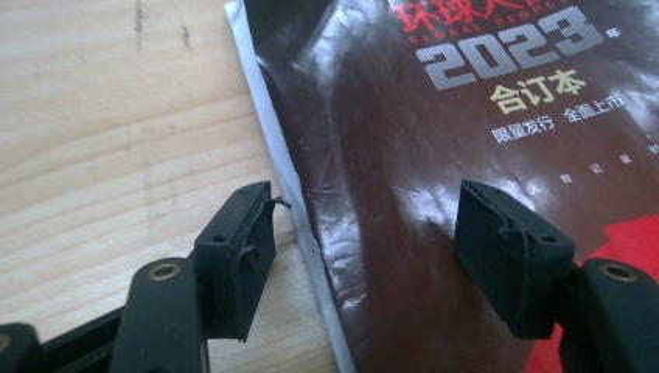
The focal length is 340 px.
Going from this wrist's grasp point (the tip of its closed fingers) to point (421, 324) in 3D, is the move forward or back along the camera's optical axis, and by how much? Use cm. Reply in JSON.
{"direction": "back", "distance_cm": 2.8}

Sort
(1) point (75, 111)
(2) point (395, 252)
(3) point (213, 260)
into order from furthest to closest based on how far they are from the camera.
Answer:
(1) point (75, 111)
(2) point (395, 252)
(3) point (213, 260)

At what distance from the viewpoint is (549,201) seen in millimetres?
102

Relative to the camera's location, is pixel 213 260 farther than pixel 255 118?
No

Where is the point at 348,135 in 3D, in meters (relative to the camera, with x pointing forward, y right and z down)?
(0.106, 0.006, -0.016)

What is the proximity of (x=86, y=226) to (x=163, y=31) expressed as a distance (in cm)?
9.5

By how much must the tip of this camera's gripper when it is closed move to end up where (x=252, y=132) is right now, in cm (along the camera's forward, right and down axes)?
(2.2, -4.1, -2.9)

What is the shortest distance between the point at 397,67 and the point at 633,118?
0.289 ft

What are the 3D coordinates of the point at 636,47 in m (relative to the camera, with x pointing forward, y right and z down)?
(0.138, 0.126, -0.057)

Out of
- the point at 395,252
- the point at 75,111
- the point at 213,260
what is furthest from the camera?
the point at 75,111

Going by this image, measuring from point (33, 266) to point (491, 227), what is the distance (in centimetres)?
14.5

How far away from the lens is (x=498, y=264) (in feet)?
0.24

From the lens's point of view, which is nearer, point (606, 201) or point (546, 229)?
point (546, 229)

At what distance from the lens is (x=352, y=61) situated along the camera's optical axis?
4.86 inches

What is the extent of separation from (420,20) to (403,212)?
9.1 centimetres

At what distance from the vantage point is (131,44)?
0.15 m

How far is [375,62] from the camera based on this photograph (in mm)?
125

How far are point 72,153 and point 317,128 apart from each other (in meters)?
0.10

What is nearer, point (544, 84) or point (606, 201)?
point (606, 201)

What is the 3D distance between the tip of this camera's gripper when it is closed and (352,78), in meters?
0.05

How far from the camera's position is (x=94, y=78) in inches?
5.71

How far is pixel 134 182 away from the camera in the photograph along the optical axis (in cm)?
12.6

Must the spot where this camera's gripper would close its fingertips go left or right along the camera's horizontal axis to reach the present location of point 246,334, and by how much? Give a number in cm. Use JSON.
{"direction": "left", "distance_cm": 2.7}

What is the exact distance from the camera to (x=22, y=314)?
108mm

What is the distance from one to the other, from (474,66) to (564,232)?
0.232 feet

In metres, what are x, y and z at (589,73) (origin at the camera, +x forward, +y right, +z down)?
(0.133, 0.104, -0.045)

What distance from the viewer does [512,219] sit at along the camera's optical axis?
7.2 cm
